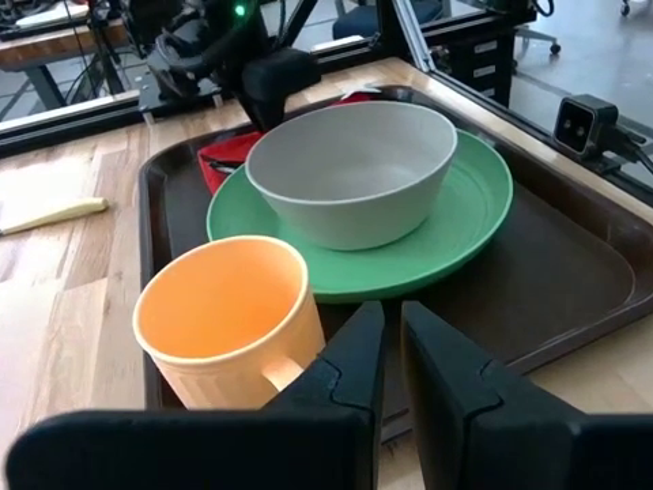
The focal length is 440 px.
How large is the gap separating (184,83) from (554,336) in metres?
0.36

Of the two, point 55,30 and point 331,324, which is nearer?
point 331,324

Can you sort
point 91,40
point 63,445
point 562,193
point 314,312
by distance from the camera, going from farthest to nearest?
1. point 91,40
2. point 562,193
3. point 314,312
4. point 63,445

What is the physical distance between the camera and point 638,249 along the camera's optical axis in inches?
11.58

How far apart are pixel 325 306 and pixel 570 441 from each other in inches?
11.48

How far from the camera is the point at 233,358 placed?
0.19 meters

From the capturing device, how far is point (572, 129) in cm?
40.8

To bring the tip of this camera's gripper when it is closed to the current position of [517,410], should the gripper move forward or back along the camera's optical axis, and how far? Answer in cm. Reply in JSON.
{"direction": "back", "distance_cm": 5.1}

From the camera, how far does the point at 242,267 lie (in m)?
0.26

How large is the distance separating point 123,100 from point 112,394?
1.949 feet

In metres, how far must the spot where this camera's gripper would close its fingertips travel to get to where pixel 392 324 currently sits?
0.20

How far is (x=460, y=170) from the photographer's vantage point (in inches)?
15.79

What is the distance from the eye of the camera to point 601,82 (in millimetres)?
2421

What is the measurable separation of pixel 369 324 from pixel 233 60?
1.248 feet

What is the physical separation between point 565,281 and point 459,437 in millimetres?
278

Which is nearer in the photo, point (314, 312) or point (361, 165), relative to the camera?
point (314, 312)

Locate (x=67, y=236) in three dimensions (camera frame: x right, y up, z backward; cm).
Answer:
(-27.0, 0.9, -47.8)

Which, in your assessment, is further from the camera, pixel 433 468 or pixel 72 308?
pixel 72 308

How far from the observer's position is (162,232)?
0.43 metres

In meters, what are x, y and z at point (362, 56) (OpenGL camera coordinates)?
(0.063, 0.322, -0.751)

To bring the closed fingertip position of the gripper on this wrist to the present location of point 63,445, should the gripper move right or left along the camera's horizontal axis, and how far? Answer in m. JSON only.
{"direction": "left", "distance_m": 0.039}

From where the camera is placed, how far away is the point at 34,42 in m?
1.46

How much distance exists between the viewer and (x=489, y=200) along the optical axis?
352mm

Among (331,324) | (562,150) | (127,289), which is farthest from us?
(562,150)

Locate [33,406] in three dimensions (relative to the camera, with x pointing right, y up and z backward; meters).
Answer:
(-0.198, -0.110, -0.309)

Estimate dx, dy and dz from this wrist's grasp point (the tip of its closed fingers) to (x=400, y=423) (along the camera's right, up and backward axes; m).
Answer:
(0.022, -0.075, -0.122)

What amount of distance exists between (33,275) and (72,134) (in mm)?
350
